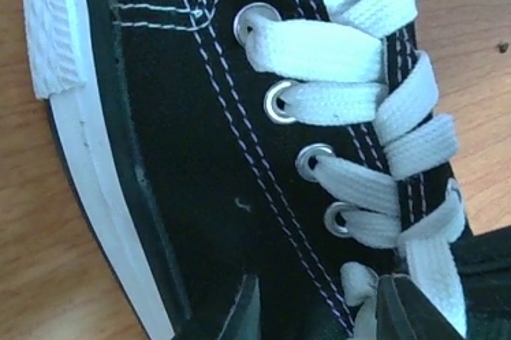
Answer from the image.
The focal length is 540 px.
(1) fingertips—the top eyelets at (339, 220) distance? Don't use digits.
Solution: twenty-nine millimetres
